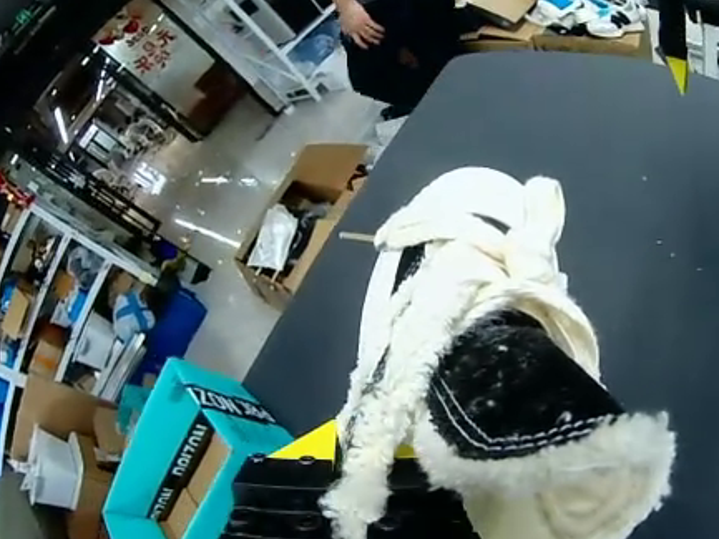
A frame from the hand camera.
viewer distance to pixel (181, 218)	3.15 meters
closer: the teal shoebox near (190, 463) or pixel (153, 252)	the teal shoebox near (190, 463)
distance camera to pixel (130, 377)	1.81 meters
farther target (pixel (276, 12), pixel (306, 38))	pixel (306, 38)
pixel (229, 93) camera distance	3.00 meters
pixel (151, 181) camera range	3.38 meters
